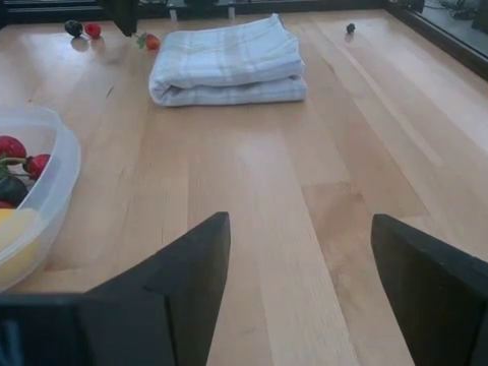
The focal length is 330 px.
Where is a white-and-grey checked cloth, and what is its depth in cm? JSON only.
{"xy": [231, 65], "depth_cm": 35.8}
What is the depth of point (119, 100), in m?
0.382
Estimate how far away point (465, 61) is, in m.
0.449
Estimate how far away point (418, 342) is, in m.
0.080
